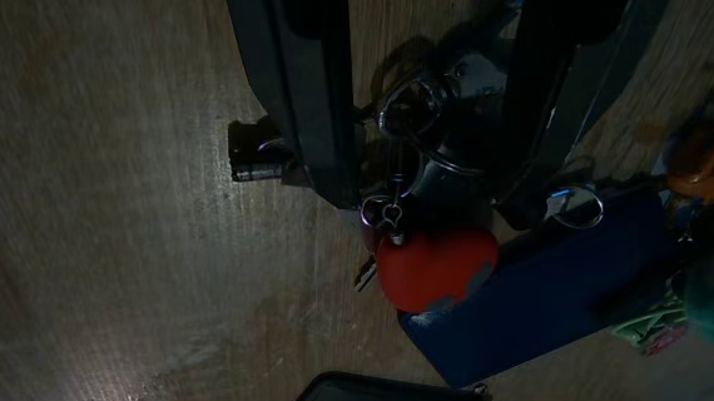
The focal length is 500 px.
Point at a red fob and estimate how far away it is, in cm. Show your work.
Pixel: (429, 273)
Edge pixels: (377, 274), (493, 267)
Size in the image = sqrt((493 - 377)^2 + (274 - 267)^2) = 116 px
True size ≈ 3.9 cm
Distance from the camera = focal length * true size / size in the image = 500 * 3.9 / 116 = 16.8 cm
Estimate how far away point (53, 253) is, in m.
0.143
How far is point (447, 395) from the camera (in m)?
0.248
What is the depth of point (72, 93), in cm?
11.5
